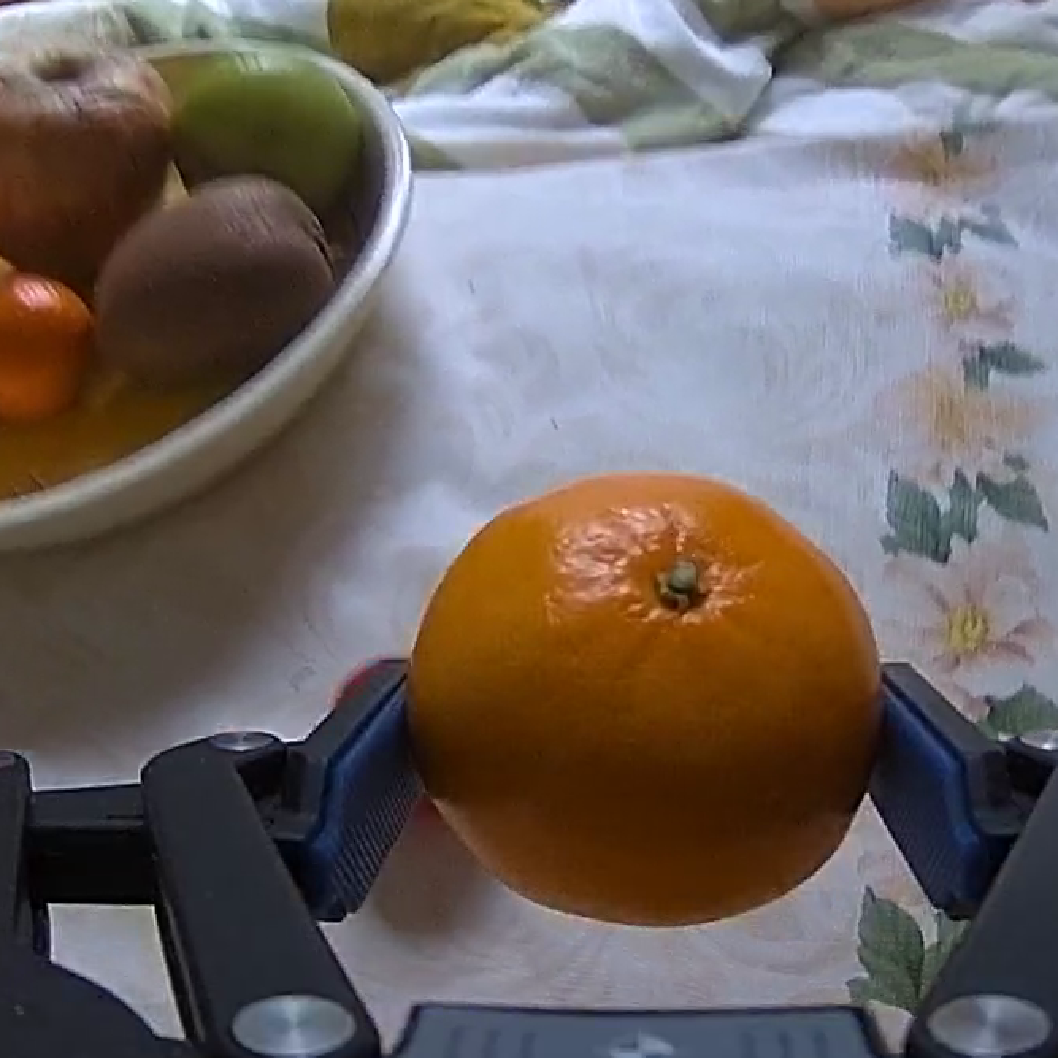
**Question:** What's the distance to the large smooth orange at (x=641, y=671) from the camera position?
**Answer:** About 110 millimetres.

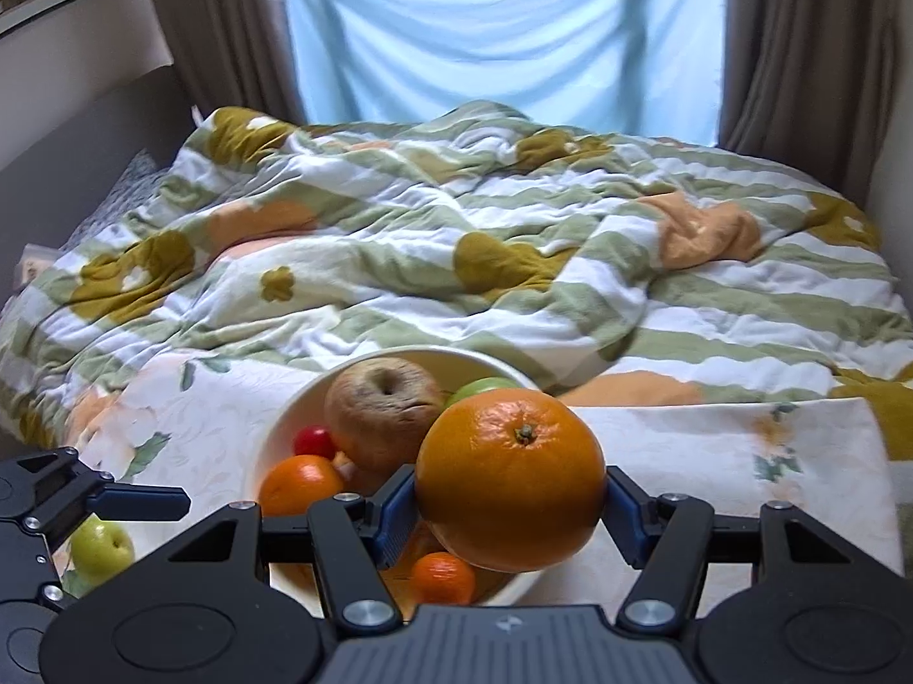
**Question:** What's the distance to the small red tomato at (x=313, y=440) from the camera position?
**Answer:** About 272 millimetres.

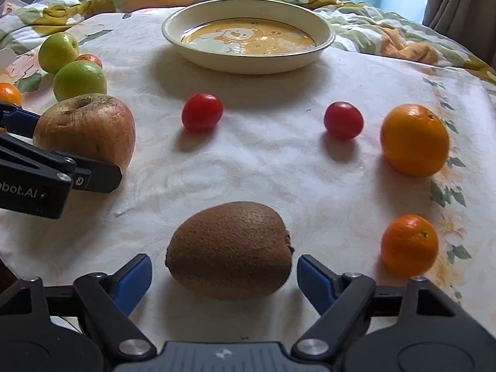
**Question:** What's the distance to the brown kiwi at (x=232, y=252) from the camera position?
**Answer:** About 130 millimetres.

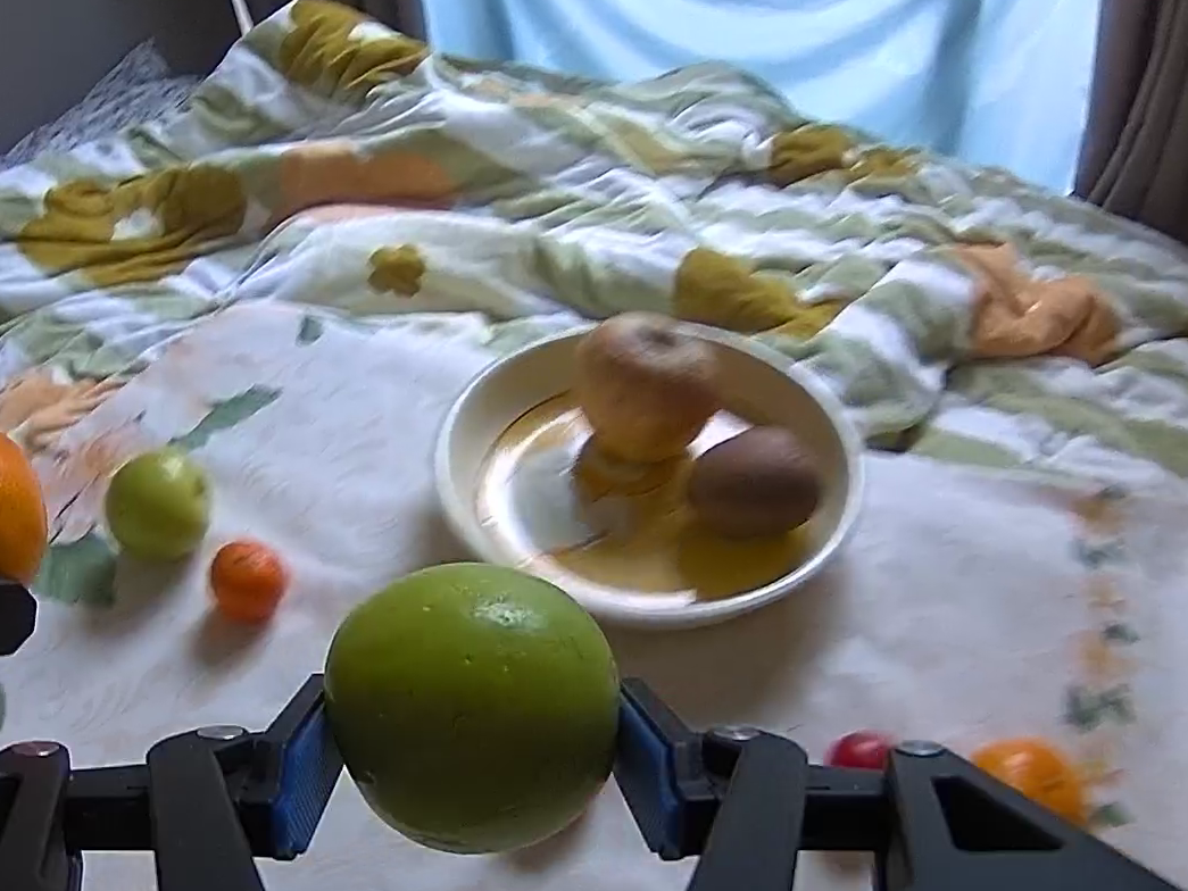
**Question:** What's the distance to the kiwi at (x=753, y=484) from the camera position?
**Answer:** About 340 millimetres.

